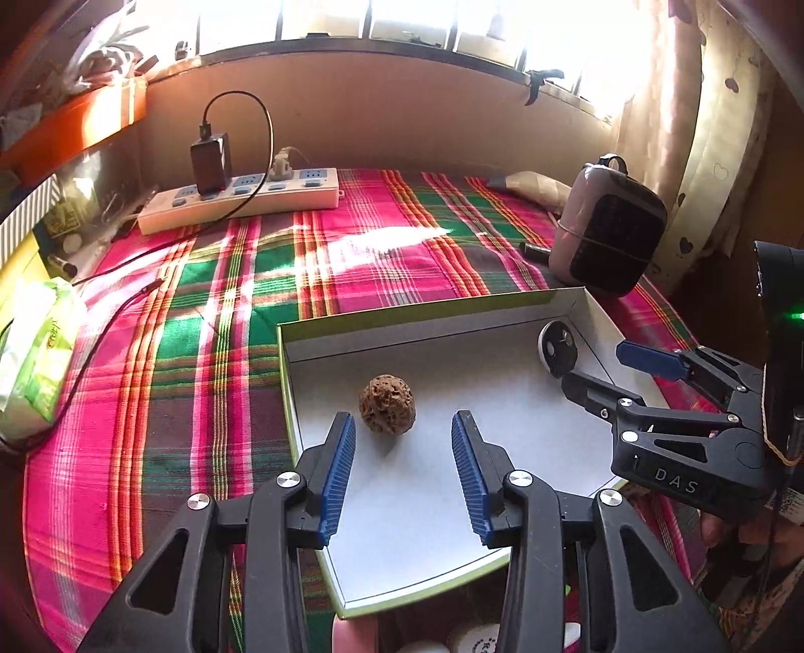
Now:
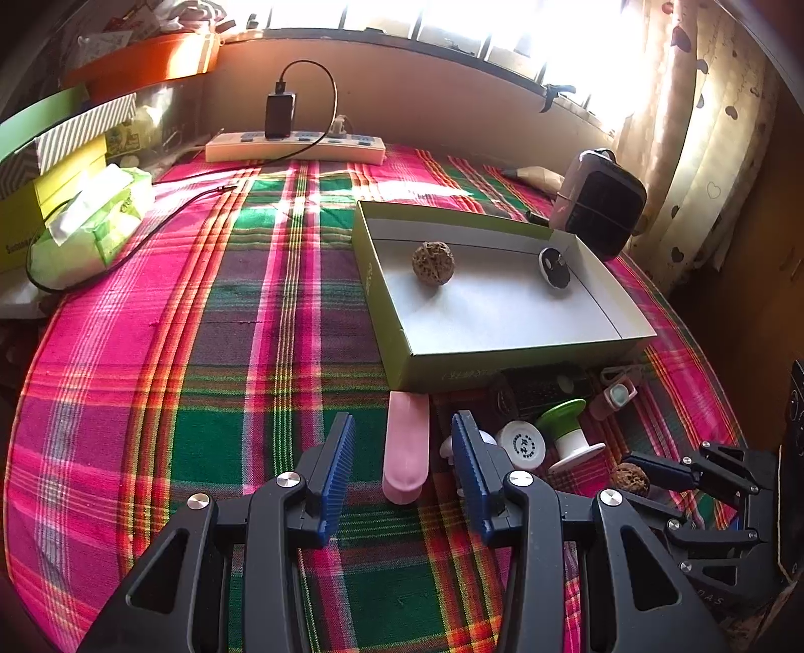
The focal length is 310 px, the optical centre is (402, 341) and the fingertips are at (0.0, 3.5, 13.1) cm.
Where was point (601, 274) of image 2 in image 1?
[616, 342]
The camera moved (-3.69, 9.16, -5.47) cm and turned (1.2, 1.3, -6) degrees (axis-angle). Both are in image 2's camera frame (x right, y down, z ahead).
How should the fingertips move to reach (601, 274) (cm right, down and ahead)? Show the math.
Same point in image 1: (616, 342)
Lens distortion: too large to triangulate
Depth ≈ 26.4 cm
Right of the camera ≈ 20.3 cm
Down from the camera ≈ -6.9 cm
Offset = (right, down, depth) - fingertips = (20.3, -6.9, 26.4) - (0.0, 3.5, 13.1) = (20.3, -10.4, 13.3) cm
Would closing now pinch that exact spot? no
